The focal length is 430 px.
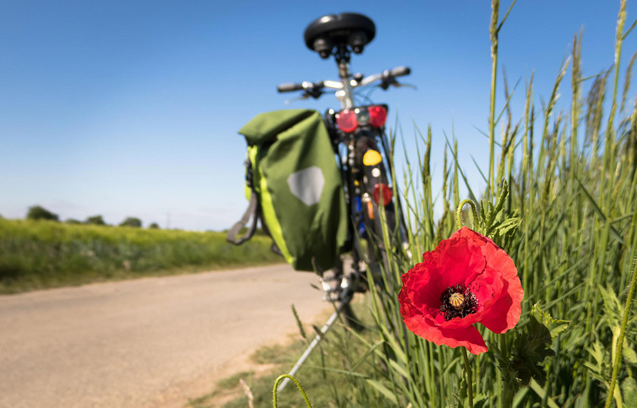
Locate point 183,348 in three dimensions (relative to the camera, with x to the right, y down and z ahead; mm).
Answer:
(-1049, 1124, 3365)

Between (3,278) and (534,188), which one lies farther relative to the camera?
(3,278)

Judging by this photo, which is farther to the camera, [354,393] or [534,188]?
[354,393]

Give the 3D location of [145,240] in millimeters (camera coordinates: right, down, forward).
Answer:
(-4478, 942, 11211)

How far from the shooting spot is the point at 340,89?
290 cm

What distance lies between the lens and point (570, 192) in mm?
1109

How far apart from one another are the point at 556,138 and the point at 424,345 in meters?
0.54

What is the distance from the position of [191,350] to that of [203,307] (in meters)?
1.67

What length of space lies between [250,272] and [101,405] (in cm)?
707

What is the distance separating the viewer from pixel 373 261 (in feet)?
6.97

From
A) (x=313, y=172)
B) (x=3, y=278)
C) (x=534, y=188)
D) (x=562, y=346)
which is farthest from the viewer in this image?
(x=3, y=278)

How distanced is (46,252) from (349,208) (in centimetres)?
684

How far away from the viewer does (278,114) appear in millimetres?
2160

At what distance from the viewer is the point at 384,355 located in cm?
113

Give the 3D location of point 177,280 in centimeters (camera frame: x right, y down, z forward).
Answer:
(-241, 131, 737)

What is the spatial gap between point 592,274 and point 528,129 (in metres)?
0.34

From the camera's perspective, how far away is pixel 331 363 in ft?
8.13

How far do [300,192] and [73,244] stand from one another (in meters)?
7.93

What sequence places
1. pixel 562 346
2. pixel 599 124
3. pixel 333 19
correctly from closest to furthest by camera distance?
pixel 562 346 → pixel 599 124 → pixel 333 19

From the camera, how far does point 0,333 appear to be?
355cm

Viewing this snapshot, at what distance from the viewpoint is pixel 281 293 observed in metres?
6.24

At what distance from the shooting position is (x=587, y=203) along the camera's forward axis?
1.24 meters

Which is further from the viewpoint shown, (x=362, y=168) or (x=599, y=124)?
(x=362, y=168)
